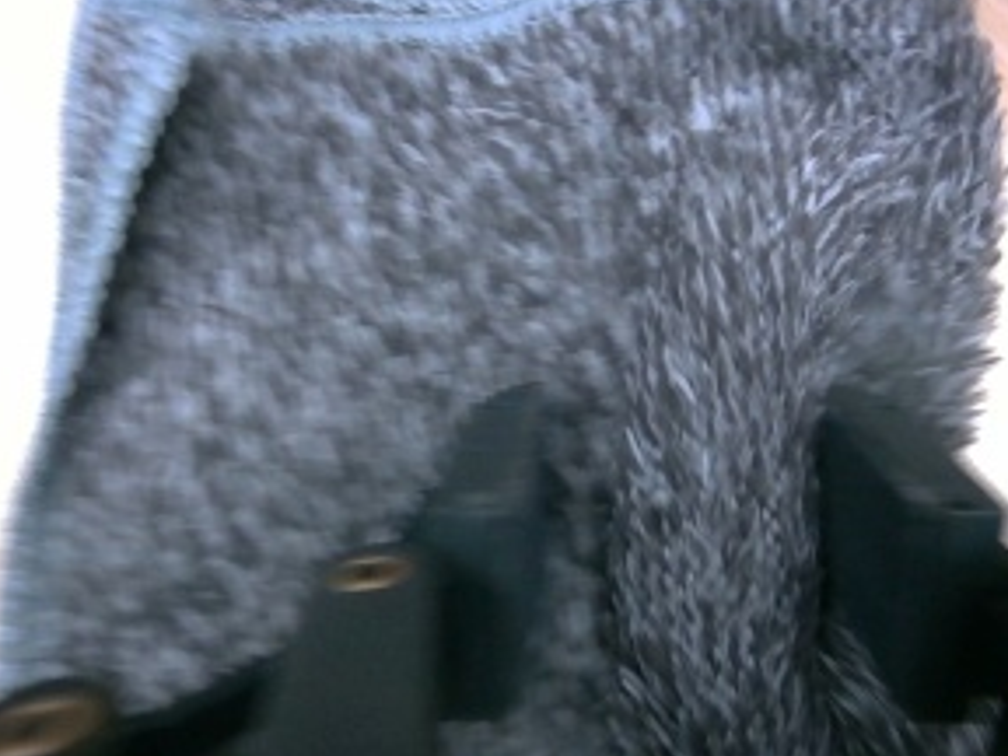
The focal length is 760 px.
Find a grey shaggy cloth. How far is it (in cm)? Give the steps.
Location: (621, 190)
Endpoints: (50, 395), (974, 395)
Size in the image = 974 - 50 = 924 px
True size ~ 12.7 cm
Depth = focal length * true size / size in the image = 760 * 12.7 / 924 = 10.4 cm
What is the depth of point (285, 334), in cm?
10.8
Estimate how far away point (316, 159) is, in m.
0.118
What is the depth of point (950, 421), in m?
0.096
